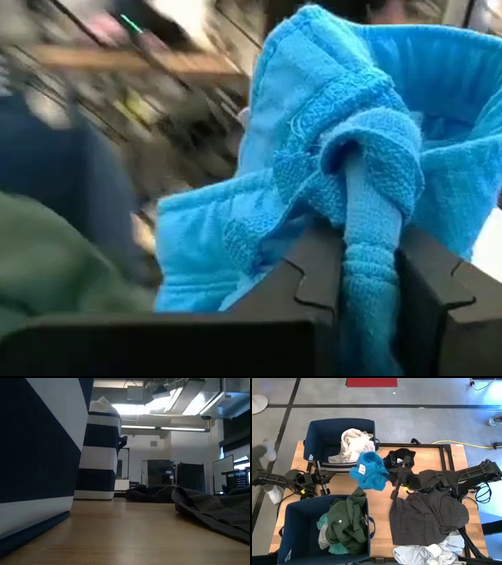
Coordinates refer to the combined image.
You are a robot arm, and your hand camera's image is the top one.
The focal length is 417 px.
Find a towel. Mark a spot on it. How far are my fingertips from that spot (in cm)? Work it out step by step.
Where the fingertips would meet: pixel (352, 234), depth ≈ 10.9 cm
Towel: pixel (367, 175), depth ≈ 8.8 cm
Ahead = object depth - fingertip depth = 8.8 - 10.9 = -2.1 cm
Right of the fingertips ≈ 0.1 cm
Down from the fingertips ≈ -1.6 cm
Straight-line distance = √(ahead² + right² + down²) = √((-2.1)² + 0.1² + (-1.6)²) = 2.6 cm
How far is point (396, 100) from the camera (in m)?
0.11
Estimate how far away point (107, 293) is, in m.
0.26
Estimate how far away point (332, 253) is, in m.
0.08
